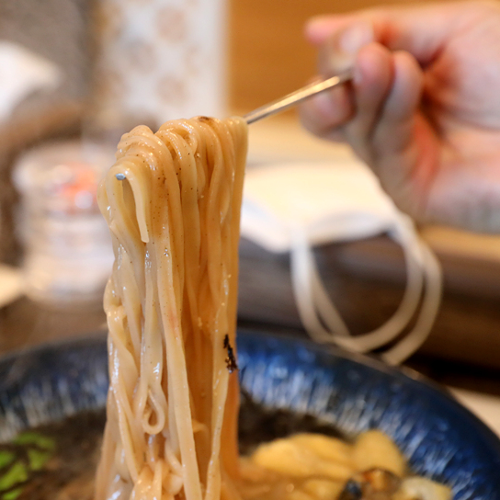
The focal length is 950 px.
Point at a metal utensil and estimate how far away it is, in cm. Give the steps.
Location: (288, 100)
Edge pixels: (115, 177), (350, 73)
Size in the image = sqrt((350 - 115)**2 + (177 - 73)**2) = 257 px
True size ~ 8.4 cm
Distance = focal length * true size / size in the image = 950 * 8.4 / 257 = 31.1 cm
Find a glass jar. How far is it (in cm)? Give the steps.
Location: (62, 221)
Edge pixels: (61, 142), (66, 302)
Size in the image = sqrt((66 - 61)**2 + (302 - 142)**2) = 160 px
True size ~ 7.8 cm
Distance = focal length * true size / size in the image = 950 * 7.8 / 160 = 46.3 cm
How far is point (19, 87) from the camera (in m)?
0.530
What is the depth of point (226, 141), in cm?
28.0
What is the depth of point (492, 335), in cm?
39.1
